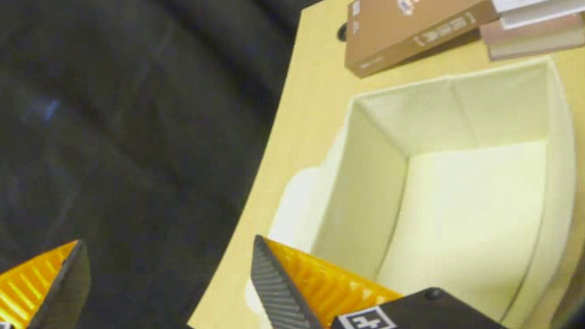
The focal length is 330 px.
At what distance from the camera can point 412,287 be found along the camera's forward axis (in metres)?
0.35

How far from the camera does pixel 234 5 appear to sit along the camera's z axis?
2.583 feet

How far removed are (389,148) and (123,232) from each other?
0.55 meters

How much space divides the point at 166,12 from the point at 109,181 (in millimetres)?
476

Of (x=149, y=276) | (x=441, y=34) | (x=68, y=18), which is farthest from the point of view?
(x=149, y=276)

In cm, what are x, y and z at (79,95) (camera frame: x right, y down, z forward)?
(-41.7, -15.2, 55.4)

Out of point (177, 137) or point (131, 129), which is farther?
point (177, 137)

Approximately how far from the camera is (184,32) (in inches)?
28.35

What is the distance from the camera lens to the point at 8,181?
46.0cm

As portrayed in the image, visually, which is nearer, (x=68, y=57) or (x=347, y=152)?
(x=347, y=152)

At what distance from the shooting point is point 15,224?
471mm

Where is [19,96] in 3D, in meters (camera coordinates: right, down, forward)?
(-0.500, -0.135, 0.462)

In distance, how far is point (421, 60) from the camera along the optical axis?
0.51 m

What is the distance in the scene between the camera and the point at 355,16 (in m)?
0.61

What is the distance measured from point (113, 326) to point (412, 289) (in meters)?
0.64

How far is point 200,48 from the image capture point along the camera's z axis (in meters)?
0.75

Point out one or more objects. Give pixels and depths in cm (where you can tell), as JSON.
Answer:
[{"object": "cream fabric storage box", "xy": [459, 183]}, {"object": "brown book", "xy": [415, 5], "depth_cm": 46.7}, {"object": "wooden table", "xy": [318, 71], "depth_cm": 69.0}]

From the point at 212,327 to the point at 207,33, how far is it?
0.77 meters
